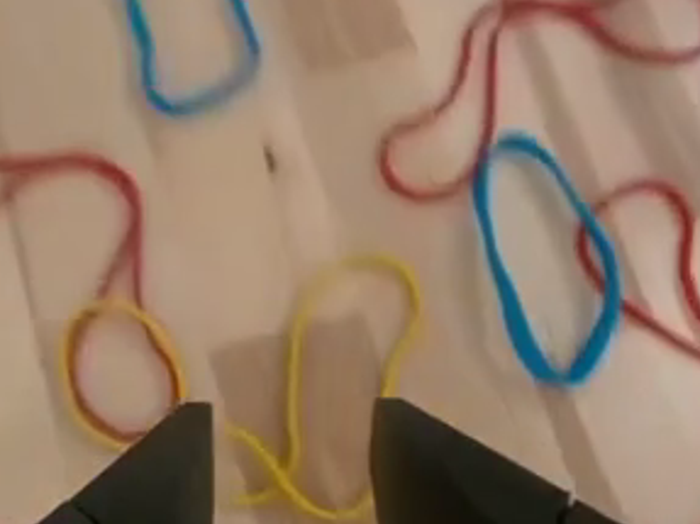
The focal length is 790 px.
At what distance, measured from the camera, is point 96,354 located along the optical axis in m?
0.204

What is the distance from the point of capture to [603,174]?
264 millimetres

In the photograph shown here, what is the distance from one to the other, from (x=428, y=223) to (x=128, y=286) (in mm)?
91

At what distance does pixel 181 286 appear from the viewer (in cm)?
21.6

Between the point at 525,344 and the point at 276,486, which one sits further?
the point at 525,344

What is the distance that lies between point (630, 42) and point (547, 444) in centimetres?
13.8

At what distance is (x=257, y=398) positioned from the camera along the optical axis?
21.4 cm

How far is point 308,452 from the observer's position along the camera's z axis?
0.214m

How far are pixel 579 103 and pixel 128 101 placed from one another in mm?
143

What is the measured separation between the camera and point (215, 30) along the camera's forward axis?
0.241 meters

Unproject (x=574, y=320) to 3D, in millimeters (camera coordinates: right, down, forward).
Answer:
(65, 18, 247)

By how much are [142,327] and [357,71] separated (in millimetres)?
104

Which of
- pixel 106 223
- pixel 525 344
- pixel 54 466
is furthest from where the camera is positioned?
pixel 525 344

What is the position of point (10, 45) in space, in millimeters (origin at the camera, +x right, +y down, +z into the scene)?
(-99, -64, 222)

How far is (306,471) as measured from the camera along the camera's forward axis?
0.695 feet

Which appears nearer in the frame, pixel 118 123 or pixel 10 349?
pixel 10 349

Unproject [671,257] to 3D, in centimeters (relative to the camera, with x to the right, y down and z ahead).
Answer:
(9.8, -0.1, 26.2)

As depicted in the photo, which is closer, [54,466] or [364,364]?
[54,466]

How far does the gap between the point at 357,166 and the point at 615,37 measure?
0.340 ft

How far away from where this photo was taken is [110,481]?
75 millimetres

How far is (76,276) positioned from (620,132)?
6.97 inches

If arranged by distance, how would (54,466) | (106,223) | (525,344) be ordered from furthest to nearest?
(525,344), (106,223), (54,466)

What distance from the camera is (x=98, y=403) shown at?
201 mm
